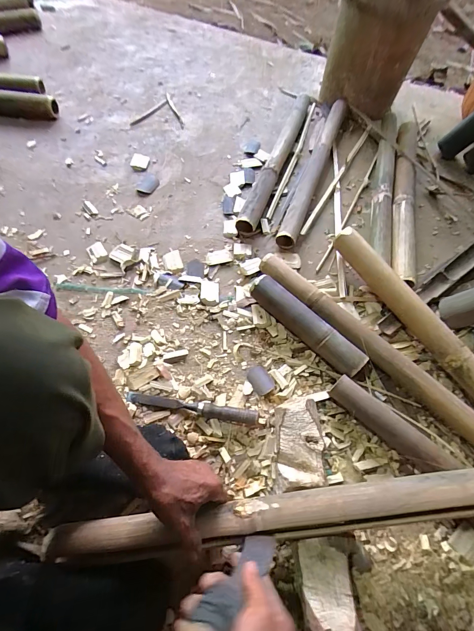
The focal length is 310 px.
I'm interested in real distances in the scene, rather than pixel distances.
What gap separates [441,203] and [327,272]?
411 mm

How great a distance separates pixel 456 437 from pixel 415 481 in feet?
0.647

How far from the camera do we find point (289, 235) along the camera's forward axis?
72.7cm

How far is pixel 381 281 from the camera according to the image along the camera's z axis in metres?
0.645

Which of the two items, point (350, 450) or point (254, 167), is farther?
point (254, 167)

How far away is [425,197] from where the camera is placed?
0.869 m

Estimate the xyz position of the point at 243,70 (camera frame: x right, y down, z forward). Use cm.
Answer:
(2.2, -88.5, 112.1)

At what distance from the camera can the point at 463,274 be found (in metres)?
0.717

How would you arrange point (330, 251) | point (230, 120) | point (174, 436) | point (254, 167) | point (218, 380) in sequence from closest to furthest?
point (174, 436), point (218, 380), point (330, 251), point (254, 167), point (230, 120)

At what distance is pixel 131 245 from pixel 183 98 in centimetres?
62.8

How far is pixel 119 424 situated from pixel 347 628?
0.387 metres

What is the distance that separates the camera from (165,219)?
31.12 inches

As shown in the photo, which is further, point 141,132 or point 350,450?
point 141,132

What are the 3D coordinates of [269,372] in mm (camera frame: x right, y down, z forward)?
(64, 112, 610)

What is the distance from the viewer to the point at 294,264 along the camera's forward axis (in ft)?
2.417

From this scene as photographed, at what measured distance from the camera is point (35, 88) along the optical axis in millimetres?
925

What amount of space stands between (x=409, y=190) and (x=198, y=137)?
0.627m

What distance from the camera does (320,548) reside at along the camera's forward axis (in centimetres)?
43.7

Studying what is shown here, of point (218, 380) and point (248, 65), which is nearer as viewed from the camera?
point (218, 380)

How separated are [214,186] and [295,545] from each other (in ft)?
2.695

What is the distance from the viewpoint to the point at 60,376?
0.179m

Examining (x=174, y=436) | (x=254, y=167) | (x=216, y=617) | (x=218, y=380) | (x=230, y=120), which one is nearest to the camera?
(x=216, y=617)

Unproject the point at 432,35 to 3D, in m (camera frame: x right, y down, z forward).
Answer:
(1.055, -1.518, 1.684)
